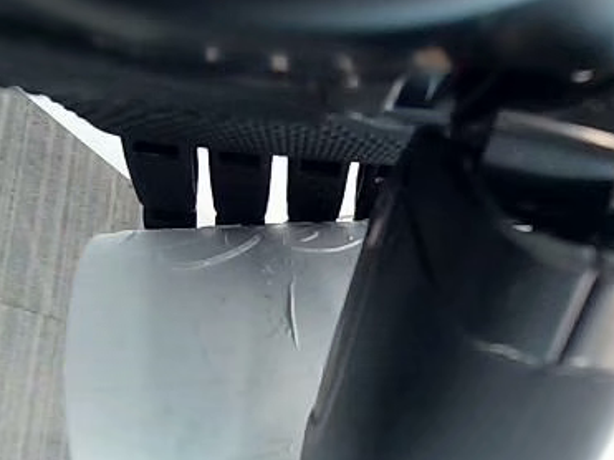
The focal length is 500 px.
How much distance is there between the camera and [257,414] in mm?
92

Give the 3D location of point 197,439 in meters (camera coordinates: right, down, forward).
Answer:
(-0.020, 0.039, 0.091)

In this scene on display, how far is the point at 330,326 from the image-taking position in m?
0.10

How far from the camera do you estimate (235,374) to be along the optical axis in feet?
0.31

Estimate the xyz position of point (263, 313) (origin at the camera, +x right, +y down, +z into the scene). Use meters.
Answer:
(-0.009, 0.017, 0.098)

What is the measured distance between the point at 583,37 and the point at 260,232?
7.6 centimetres

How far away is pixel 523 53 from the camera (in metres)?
0.05

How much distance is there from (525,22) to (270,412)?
7.4cm

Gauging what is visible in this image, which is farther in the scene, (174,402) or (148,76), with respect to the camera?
(174,402)

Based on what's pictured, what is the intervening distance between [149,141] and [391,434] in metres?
0.07

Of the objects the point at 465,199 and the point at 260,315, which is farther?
the point at 260,315

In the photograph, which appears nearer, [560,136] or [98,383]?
[560,136]

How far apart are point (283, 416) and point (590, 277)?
62mm

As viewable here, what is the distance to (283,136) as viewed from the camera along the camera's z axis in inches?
3.37

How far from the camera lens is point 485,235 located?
5.0 cm

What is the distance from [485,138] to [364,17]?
1.8cm

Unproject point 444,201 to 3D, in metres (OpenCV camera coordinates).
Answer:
(0.015, -0.003, 0.053)

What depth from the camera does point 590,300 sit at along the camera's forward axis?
4.8 centimetres

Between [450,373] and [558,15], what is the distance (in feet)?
0.12

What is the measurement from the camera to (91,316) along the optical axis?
100mm

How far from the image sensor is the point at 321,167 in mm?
119
